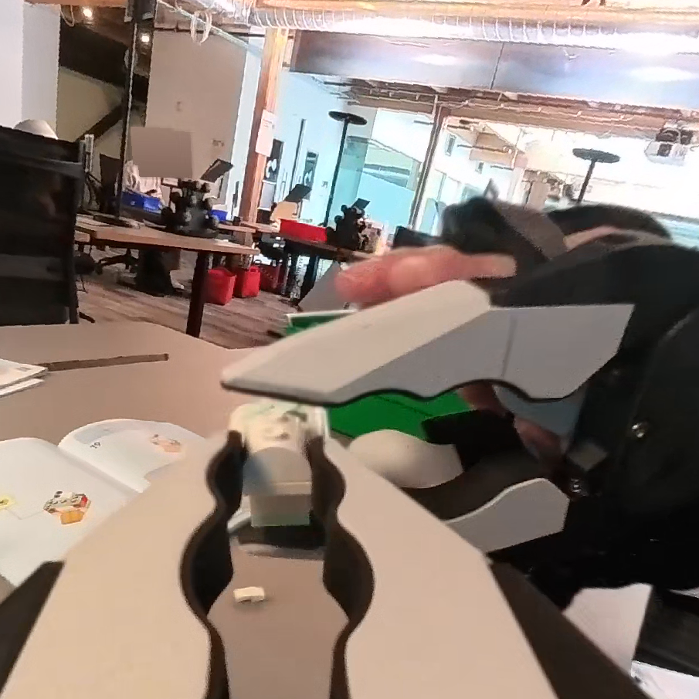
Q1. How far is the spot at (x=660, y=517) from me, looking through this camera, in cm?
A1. 20.5 cm.

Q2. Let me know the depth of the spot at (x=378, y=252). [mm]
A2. 4966 mm.

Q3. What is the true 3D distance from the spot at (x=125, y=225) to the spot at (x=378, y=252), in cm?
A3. 205.3 cm.

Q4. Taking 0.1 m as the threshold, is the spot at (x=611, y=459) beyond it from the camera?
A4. Yes.

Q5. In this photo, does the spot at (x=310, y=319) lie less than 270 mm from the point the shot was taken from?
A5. No.

